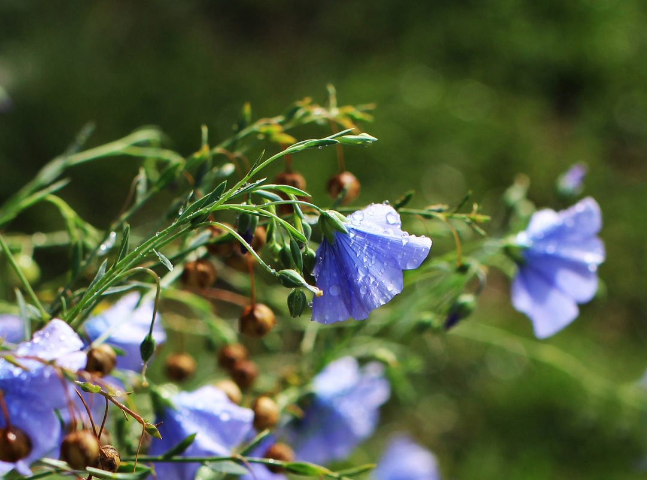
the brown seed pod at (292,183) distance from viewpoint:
184 millimeters.
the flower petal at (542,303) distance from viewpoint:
202 millimeters.
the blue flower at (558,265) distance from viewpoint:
202 millimeters.
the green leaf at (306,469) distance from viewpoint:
160 millimeters.
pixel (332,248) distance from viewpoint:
160 millimeters.
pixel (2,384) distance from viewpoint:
152 millimeters.
